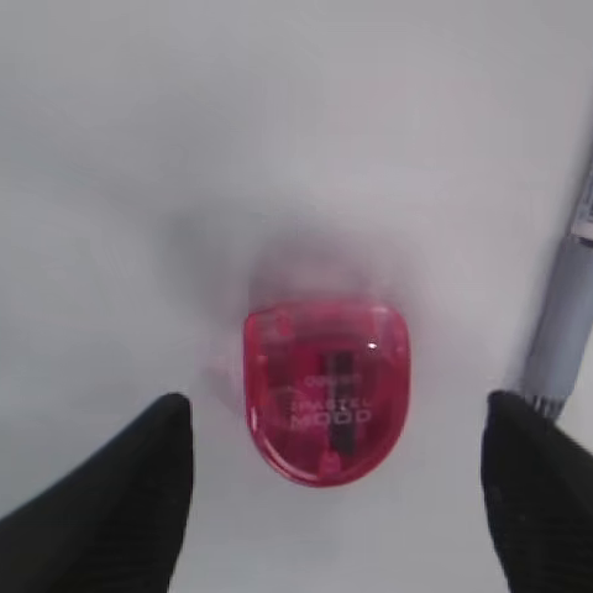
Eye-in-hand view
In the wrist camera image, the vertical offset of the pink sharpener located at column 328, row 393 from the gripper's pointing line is 2 mm up.
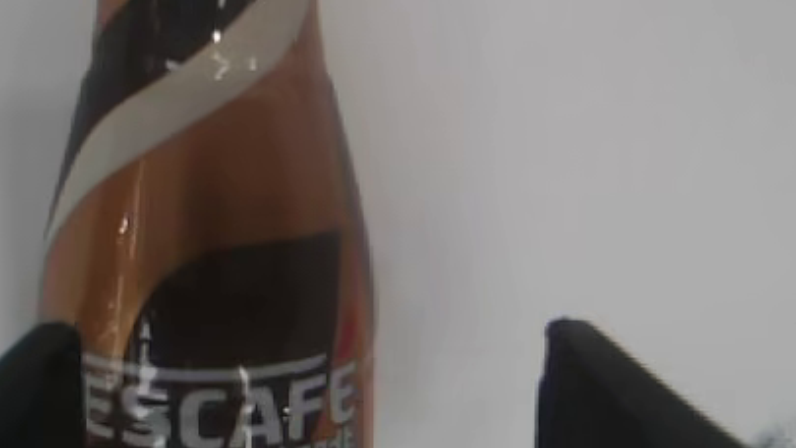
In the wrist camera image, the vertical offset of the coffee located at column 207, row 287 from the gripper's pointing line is 2 mm up.
